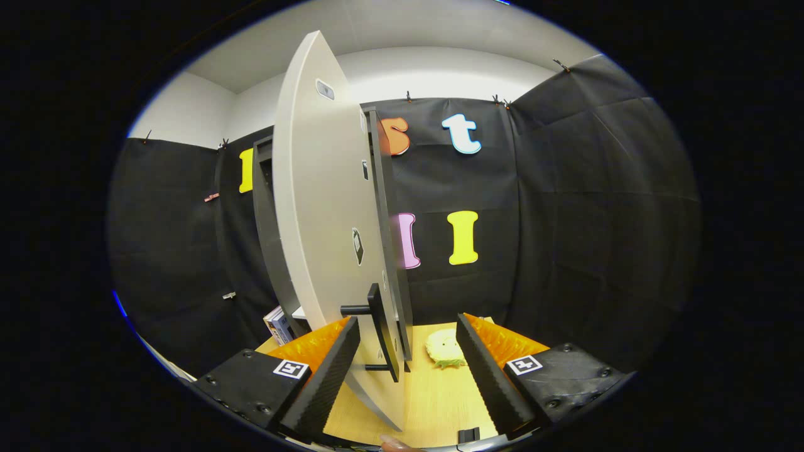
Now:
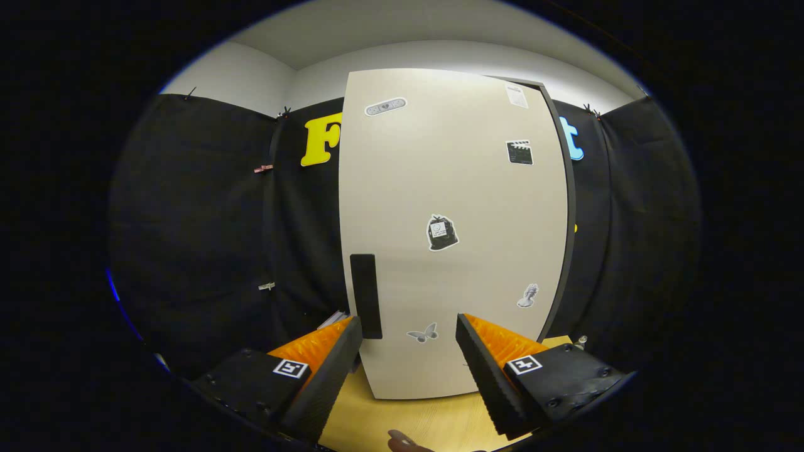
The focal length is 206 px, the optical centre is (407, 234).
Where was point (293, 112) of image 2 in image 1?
[230, 143]
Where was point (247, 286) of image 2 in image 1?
[213, 296]
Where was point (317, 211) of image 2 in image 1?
[255, 228]
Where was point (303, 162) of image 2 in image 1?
[240, 189]
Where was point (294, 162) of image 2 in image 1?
[234, 189]
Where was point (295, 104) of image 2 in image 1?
[232, 135]
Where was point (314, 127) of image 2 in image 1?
[246, 158]
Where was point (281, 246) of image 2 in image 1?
[234, 260]
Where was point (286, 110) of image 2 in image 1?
[225, 142]
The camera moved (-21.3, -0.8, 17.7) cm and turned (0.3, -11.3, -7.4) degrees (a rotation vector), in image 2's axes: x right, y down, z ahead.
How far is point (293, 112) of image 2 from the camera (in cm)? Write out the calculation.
Same point in image 1: (230, 143)
Lens distortion: too large to triangulate
Estimated depth ≈ 79.3 cm
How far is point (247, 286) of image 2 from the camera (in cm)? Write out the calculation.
Same point in image 1: (213, 296)
Lens distortion: too large to triangulate
Estimated depth ≈ 68.7 cm
